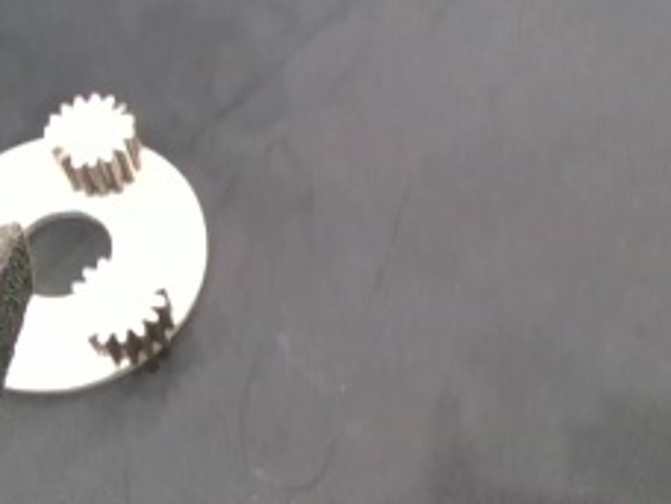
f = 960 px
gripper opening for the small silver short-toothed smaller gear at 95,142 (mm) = 39
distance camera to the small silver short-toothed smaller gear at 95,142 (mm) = 455
